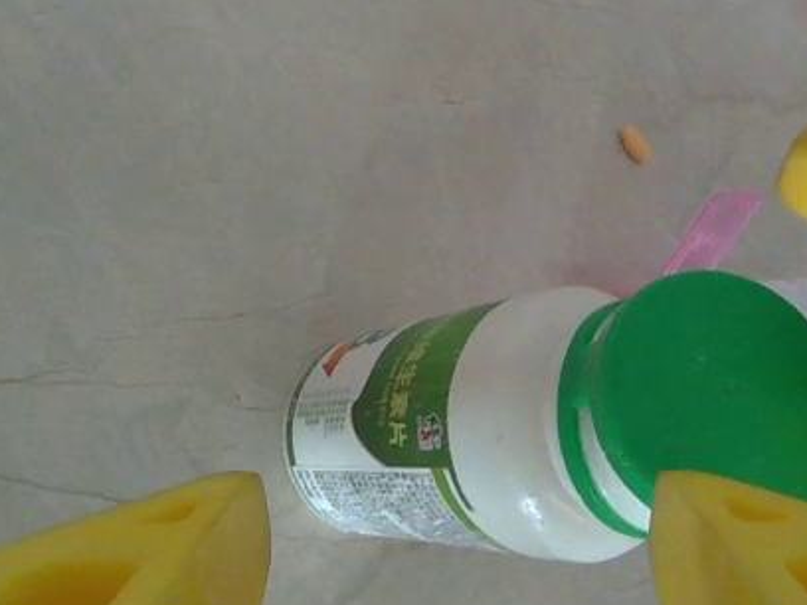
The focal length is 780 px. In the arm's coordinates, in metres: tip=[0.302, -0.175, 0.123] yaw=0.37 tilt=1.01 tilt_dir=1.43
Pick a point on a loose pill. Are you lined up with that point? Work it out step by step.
Loose pill: at (633, 145)
Going straight down, the gripper lands at: (161, 520)
Offset right in the image ≈ 0.161 m
Offset up in the image ≈ 0.137 m
Image right, in the arm's axes = (cos(yaw), sin(yaw)) = (cos(0.37), sin(0.37)) = (0.932, 0.362)
Image up, in the arm's axes = (-sin(yaw), cos(yaw)) = (-0.362, 0.932)
Move = offset right * image right + offset up * image up = 0.161 * (0.932, 0.362) + 0.137 * (-0.362, 0.932) = (0.100, 0.186) m
Target = tip + move = (0.302, -0.175) + (0.100, 0.186) = (0.402, 0.011) m
Distance to move = sqrt(0.100^2 + 0.186^2) = 0.211 m
Lined up (within 0.02 m)? 0.211 >= 0.02, so no
